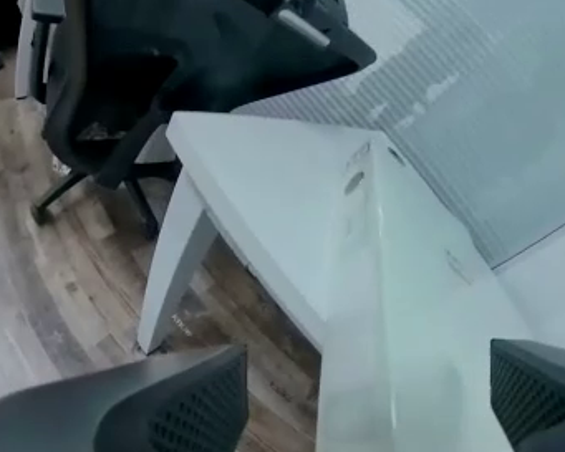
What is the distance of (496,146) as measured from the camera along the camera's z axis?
47.8 centimetres

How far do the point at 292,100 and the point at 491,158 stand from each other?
63.6cm

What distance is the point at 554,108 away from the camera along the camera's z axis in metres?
0.345

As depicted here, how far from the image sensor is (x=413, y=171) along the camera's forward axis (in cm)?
56.6

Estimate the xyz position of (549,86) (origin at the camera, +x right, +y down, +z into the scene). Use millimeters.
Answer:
(622, -371, 336)

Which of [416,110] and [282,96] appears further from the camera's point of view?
[282,96]

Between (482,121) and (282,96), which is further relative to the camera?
(282,96)

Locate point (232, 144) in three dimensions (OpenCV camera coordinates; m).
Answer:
(-0.046, -0.071, 0.226)

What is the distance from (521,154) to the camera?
441mm

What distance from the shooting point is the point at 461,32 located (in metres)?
0.430

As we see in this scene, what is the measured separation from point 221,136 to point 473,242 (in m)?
0.734

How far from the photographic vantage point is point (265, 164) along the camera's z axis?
0.777ft

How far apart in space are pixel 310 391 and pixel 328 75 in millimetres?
991

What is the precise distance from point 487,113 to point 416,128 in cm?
20.2

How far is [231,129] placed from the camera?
0.236 m

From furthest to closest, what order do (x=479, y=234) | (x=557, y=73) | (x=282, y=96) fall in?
(x=282, y=96) → (x=479, y=234) → (x=557, y=73)

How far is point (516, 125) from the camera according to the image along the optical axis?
42.5 cm
